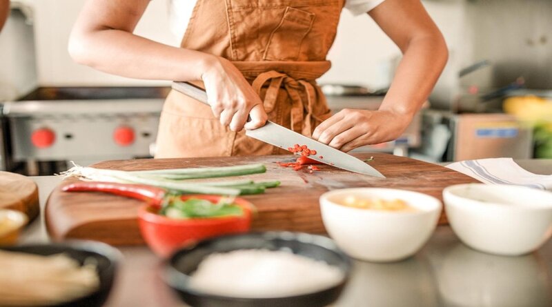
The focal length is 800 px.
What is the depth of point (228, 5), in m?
1.262
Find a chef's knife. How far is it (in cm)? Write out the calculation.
Position in the image: (290, 139)
Opposite edges: (172, 85), (383, 176)
Size in pixels = √((383 - 172)² + (176 - 85)²) = 230 px
Physical size ≈ 33.5 cm
Depth = focal length × physical size / size in pixels = 800 × 33.5 / 230 = 116.5 cm
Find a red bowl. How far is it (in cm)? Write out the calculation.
Position in the image: (190, 228)
Opposite edges: (142, 233), (250, 216)
Size in pixels = √((250 - 142)² + (233 - 216)²) = 109 px
Physical size ≈ 10.7 cm
Depth = focal length × physical size / size in pixels = 800 × 10.7 / 109 = 78.5 cm
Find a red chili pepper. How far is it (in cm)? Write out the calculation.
Position in the image: (121, 190)
Opposite edges: (63, 187), (165, 194)
Size in pixels = √((165 - 63)² + (194 - 187)²) = 102 px
Physical size ≈ 12.3 cm
Depth = focal length × physical size / size in pixels = 800 × 12.3 / 102 = 96.5 cm
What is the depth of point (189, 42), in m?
1.294
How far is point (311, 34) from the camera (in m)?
1.356
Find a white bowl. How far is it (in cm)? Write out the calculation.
Position in the image: (379, 223)
Opposite edges: (323, 221), (436, 225)
Size in pixels = √((436 - 323)² + (225 - 221)²) = 113 px
Physical size ≈ 11.5 cm
Depth = focal length × physical size / size in pixels = 800 × 11.5 / 113 = 81.4 cm
